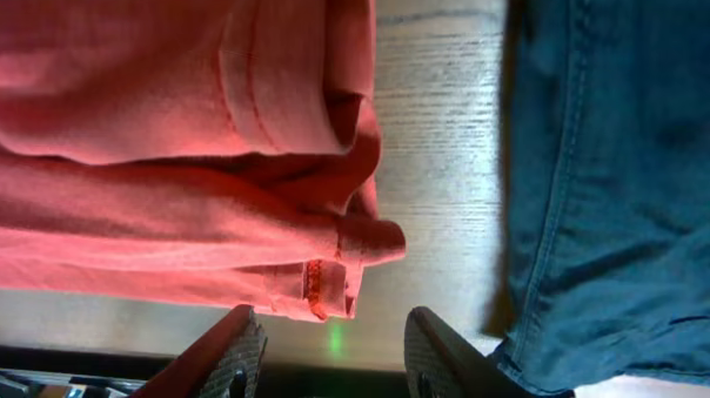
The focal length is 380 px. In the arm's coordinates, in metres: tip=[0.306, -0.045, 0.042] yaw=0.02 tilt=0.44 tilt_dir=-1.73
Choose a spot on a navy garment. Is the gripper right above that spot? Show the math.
Navy garment: pixel (609, 221)
Where the gripper would land: (336, 255)
Offset right in the image ~ 0.067 m
Offset up in the image ~ 0.018 m
Image right, in the arm's axes = (cos(yaw), sin(yaw)) = (cos(0.02), sin(0.02)) = (1.000, 0.020)
Image up, in the arm's axes = (-sin(yaw), cos(yaw)) = (-0.020, 1.000)
Move = offset right * image right + offset up * image up = 0.067 * (1.000, 0.020) + 0.018 * (-0.020, 1.000) = (0.067, 0.019) m
New position = tip + move = (0.306, -0.045) + (0.067, 0.019) = (0.373, -0.026) m
Distance to move = sqrt(0.067**2 + 0.019**2) = 0.070 m
Lined up (within 0.02 m)? 0.070 >= 0.02, so no
